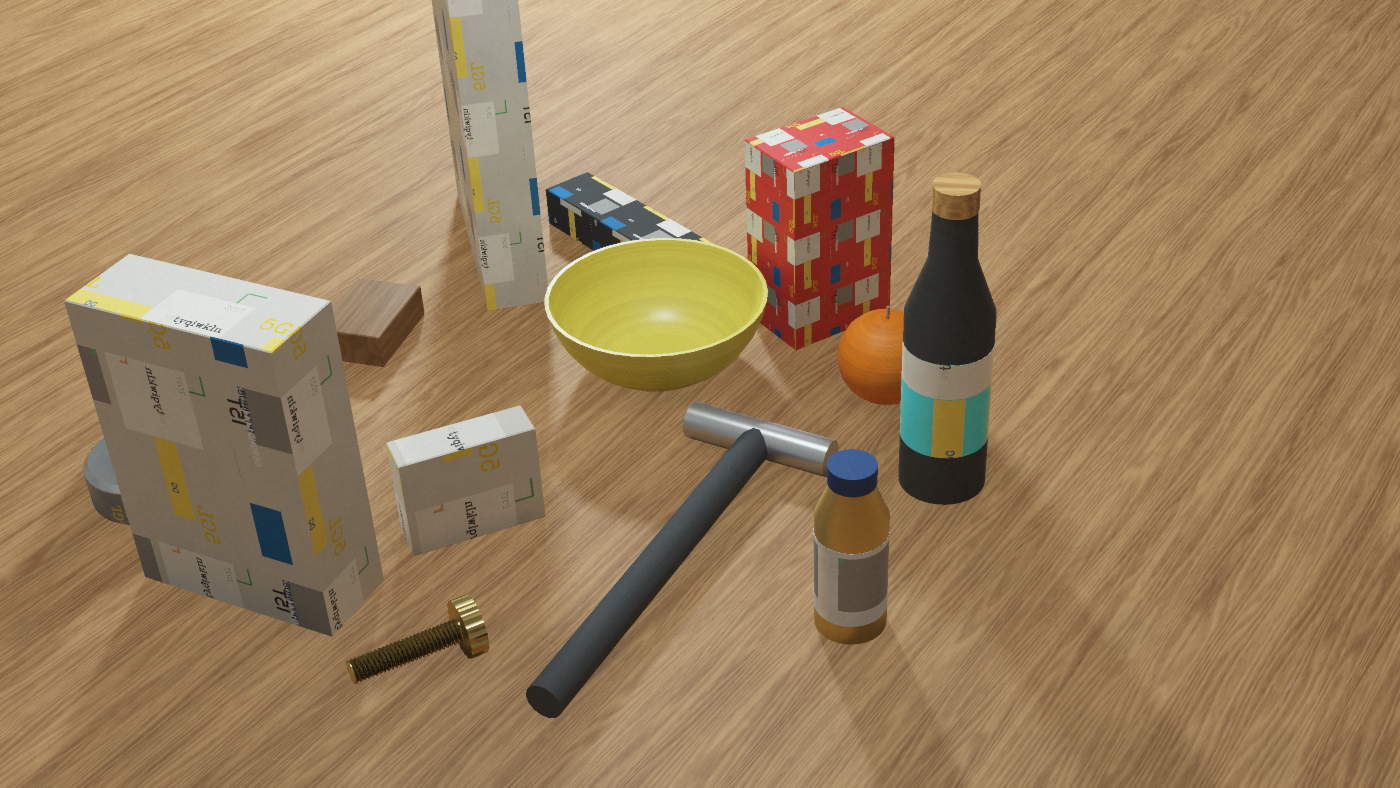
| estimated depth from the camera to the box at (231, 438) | 103.7 cm |
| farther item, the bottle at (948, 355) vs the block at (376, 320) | the block |
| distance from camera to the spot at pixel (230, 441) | 103.9 cm |
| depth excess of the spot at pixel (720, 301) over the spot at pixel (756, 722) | 33.6 cm |
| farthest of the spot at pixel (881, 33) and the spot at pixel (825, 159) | the spot at pixel (881, 33) |
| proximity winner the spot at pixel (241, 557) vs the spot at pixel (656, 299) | the spot at pixel (241, 557) |
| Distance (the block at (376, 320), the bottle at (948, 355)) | 47.7 cm |
